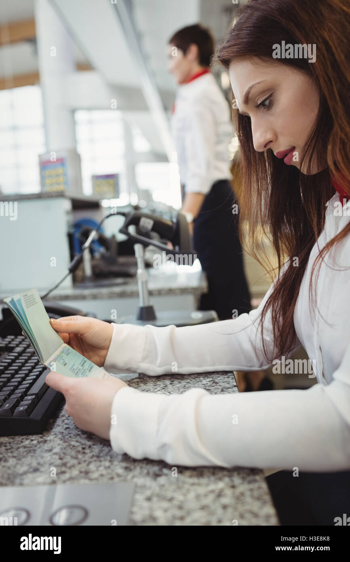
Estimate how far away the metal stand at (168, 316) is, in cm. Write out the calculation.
Edge pixels: (121, 319), (217, 319)
Real span: about 25.4 cm
Span in pixels = 217 - 121 = 96 px
Focal length: about 440 px
Depth = focal length * real span / span in pixels = 440 * 25.4 / 96 = 116.4 cm
